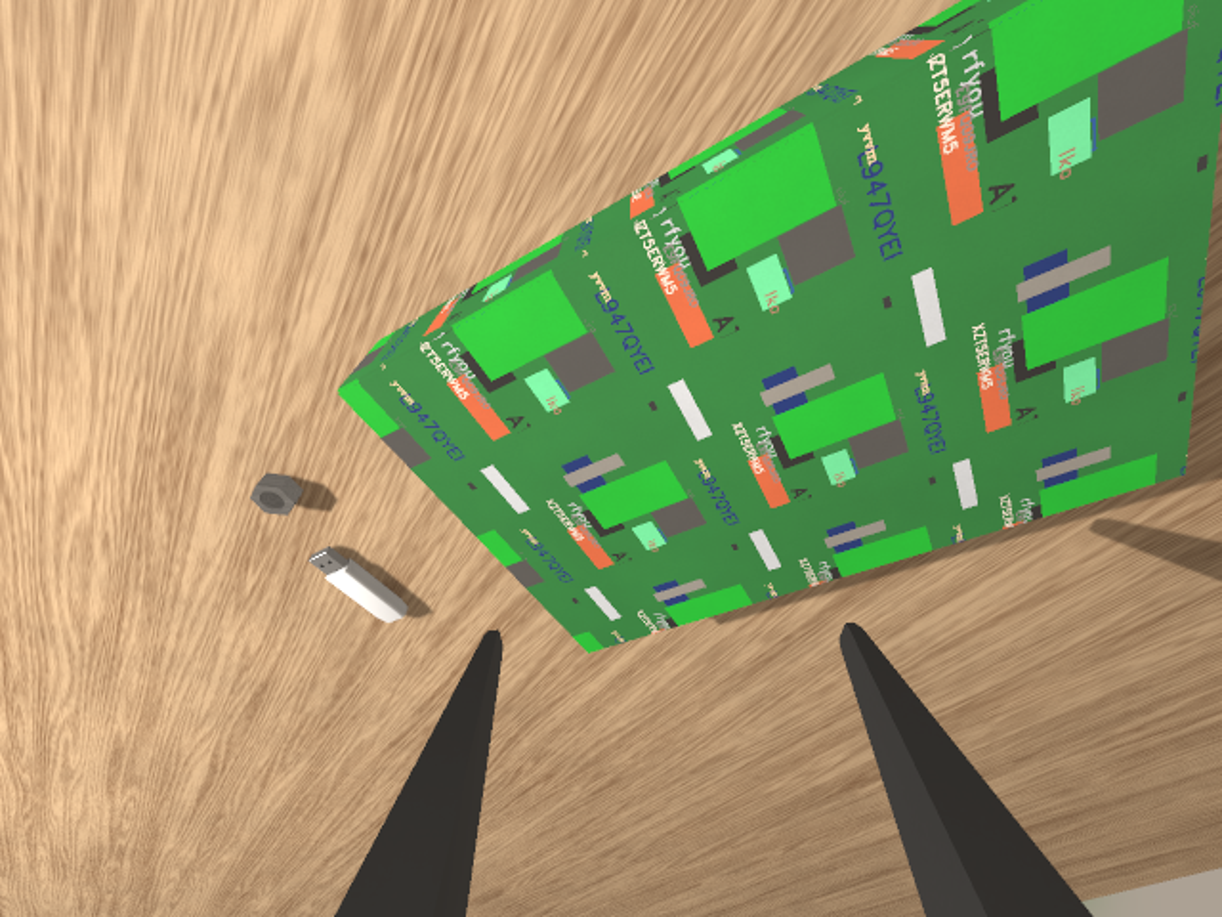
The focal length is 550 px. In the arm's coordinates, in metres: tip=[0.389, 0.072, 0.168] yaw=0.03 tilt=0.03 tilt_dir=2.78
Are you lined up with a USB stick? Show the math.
USB stick: pixel (359, 585)
Spot straight below the gripper: (656, 432)
Gap right in the picture ≈ -0.141 m
Gap up in the picture ≈ -0.108 m
Picture right, in the arm's axes = (cos(yaw), sin(yaw)) = (cos(0.03), sin(0.03)) = (1.000, 0.030)
Picture up, in the arm's axes = (-sin(yaw), cos(yaw)) = (-0.030, 1.000)
Move = gap right · picture right + gap up · picture up = -0.141 · (1.000, 0.030) + (-0.108) · (-0.030, 1.000) = (-0.138, -0.112) m
New position = tip + move = (0.389, 0.072) + (-0.138, -0.112) = (0.251, -0.040) m
Length of the move = √((-0.138)² + (-0.112)²) = 0.178 m
Lined up (within 0.02 m)? 0.178 ≥ 0.02, so no
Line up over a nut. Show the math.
Nut: pixel (272, 499)
Spot straight below the gripper: (656, 432)
Gap right in the picture ≈ -0.166 m
Gap up in the picture ≈ -0.056 m
Picture right, in the arm's axes = (cos(yaw), sin(yaw)) = (cos(0.03), sin(0.03)) = (1.000, 0.030)
Picture up, in the arm's axes = (-sin(yaw), cos(yaw)) = (-0.030, 1.000)
Move = gap right · picture right + gap up · picture up = -0.166 · (1.000, 0.030) + (-0.056) · (-0.030, 1.000) = (-0.164, -0.061) m
New position = tip + move = (0.389, 0.072) + (-0.164, -0.061) = (0.225, 0.011) m
Length of the move = √((-0.164)² + (-0.061)²) = 0.175 m
Lined up before the move (within 0.02 m)? 0.175 ≥ 0.02, so no
